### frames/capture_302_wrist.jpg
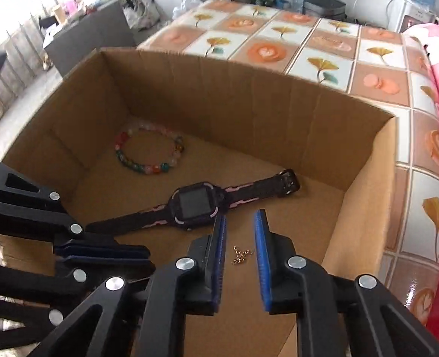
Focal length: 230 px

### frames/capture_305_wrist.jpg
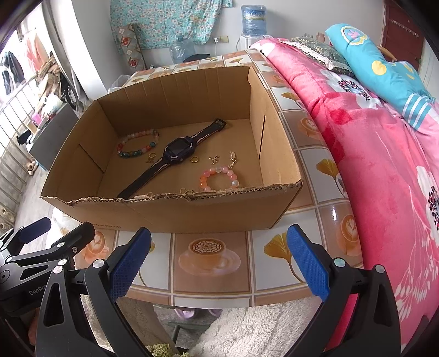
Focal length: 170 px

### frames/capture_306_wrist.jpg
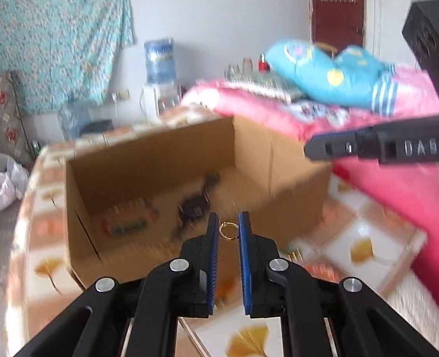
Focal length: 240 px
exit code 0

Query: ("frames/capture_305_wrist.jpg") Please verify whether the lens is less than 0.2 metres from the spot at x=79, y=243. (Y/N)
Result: Y
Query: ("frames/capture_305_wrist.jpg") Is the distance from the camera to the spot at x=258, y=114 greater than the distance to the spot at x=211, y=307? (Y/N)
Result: Y
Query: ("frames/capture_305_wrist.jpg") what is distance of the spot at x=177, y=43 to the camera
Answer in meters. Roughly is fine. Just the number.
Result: 1.31
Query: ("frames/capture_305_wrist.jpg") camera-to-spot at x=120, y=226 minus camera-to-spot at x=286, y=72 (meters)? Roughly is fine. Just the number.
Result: -0.20
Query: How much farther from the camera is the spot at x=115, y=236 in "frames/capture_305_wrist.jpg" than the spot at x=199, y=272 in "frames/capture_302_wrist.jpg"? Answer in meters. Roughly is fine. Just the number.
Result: 0.14
